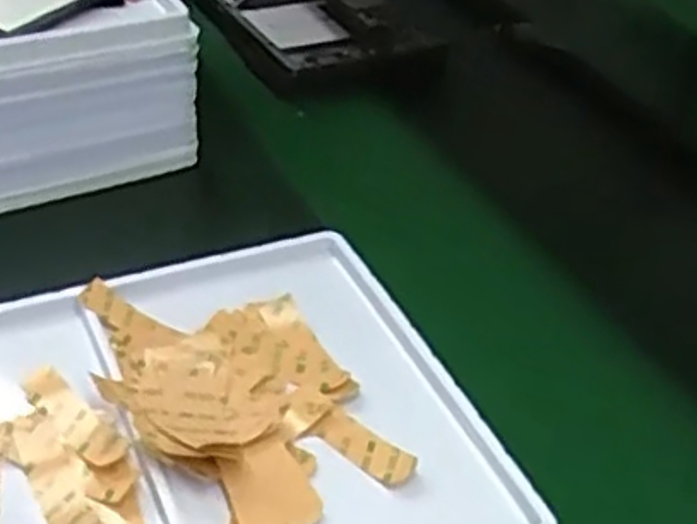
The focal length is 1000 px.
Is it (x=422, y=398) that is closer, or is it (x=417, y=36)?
(x=422, y=398)

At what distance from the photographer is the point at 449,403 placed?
51.6 centimetres

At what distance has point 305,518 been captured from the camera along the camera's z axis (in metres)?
0.454

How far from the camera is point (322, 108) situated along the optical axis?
77.5 centimetres

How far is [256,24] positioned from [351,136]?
17.2 cm

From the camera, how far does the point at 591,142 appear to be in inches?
35.44

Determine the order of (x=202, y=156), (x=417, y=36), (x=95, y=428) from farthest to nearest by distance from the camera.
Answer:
1. (x=417, y=36)
2. (x=202, y=156)
3. (x=95, y=428)

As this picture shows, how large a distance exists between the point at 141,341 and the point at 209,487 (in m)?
0.096

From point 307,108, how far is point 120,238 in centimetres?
17.5

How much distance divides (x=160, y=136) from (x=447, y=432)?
0.937ft

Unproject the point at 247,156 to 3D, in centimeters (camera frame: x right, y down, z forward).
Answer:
(-7.4, -7.7, 72.6)

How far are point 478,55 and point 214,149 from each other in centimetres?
28.0

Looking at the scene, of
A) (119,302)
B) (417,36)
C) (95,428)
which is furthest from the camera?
(417,36)

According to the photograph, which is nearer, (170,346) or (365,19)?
(170,346)

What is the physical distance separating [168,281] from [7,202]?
0.425 feet

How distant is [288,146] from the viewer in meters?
0.748

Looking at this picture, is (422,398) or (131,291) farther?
(131,291)

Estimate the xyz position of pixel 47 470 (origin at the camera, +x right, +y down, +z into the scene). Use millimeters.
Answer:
(-140, 96, 466)

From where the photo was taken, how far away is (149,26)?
0.630m

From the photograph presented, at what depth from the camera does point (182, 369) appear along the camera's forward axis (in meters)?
0.511

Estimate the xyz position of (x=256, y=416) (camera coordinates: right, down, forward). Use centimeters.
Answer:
(-4.6, 7.6, 49.8)

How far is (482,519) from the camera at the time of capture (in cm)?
46.3

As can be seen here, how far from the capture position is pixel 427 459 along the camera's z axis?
49.2 centimetres
